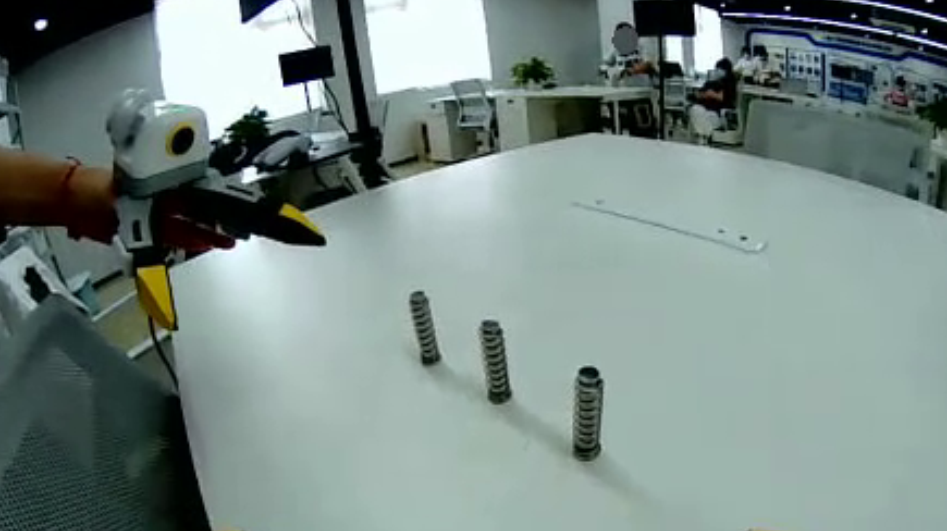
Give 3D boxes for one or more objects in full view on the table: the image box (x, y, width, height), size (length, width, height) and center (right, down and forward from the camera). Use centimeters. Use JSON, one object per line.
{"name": "metal spring", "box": [573, 366, 30, 95], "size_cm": [1.3, 1.0, 5.6], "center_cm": [6.2, 8.3, 23.3]}

